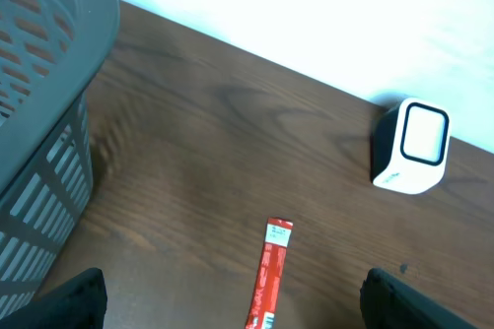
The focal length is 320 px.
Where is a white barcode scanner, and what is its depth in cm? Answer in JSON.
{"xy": [411, 133], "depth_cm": 45.4}
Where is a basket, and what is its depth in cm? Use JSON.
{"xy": [12, 48], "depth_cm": 24.8}
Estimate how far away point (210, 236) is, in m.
0.41
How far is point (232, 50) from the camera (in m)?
0.53
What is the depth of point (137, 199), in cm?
40.5
